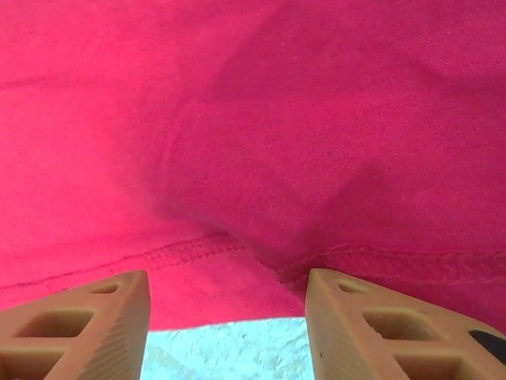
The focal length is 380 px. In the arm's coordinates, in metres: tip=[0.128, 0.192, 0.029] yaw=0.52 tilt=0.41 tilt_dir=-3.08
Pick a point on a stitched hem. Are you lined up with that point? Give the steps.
Stitched hem: pixel (182, 251)
Going straight down, the gripper lands at: (251, 252)
Offset right in the picture: about -0.024 m
Offset up in the picture: about -0.005 m
Picture right, in the arm's axes = (cos(yaw), sin(yaw)) = (cos(0.52), sin(0.52)) = (0.868, 0.497)
Picture up, in the arm's axes = (-sin(yaw), cos(yaw)) = (-0.497, 0.868)
Move = offset right * picture right + offset up * picture up = -0.024 * (0.868, 0.497) + (-0.005) * (-0.497, 0.868) = (-0.018, -0.016) m
Goal = tip + move = (0.128, 0.192) + (-0.018, -0.016) = (0.110, 0.176) m
Distance to move = sqrt((-0.018)^2 + (-0.016)^2) = 0.024 m
Lined up (within 0.02 m)? 0.024 >= 0.02, so no
